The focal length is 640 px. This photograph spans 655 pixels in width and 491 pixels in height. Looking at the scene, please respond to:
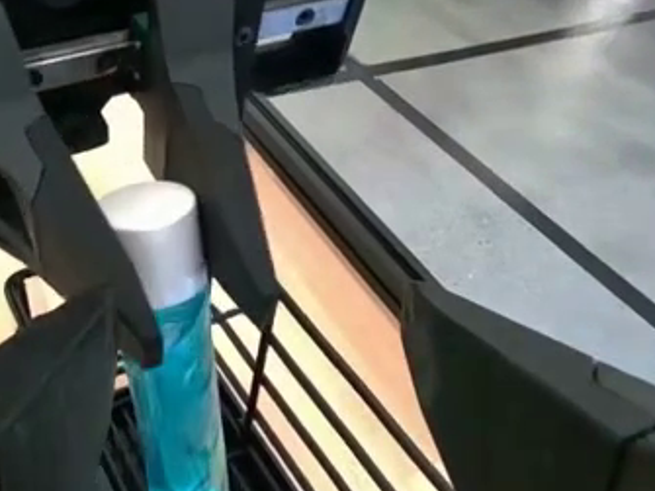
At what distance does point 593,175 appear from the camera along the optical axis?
81.34 inches

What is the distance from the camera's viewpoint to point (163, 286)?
0.127 metres

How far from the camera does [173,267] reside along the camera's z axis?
0.416ft

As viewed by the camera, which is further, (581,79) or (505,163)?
(581,79)

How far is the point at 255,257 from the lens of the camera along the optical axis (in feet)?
0.410

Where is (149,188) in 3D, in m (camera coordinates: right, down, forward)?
(-0.038, -0.012, 0.131)

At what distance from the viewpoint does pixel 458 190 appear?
1861 millimetres

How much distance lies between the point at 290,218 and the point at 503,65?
7.577 ft

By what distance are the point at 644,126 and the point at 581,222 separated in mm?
691

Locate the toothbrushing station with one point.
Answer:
(339, 413)

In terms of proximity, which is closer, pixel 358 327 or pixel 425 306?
pixel 425 306

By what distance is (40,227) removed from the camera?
11.7cm

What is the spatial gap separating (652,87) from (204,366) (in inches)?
110.51

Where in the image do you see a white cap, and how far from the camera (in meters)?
(157, 239), 0.123 meters

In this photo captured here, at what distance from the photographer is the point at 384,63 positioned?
2.310 metres

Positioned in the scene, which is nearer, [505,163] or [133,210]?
[133,210]

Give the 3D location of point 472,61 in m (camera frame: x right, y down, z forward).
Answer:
(0.526, -0.688, 2.455)

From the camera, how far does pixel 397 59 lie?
92.66 inches

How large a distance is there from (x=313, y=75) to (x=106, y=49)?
76 millimetres
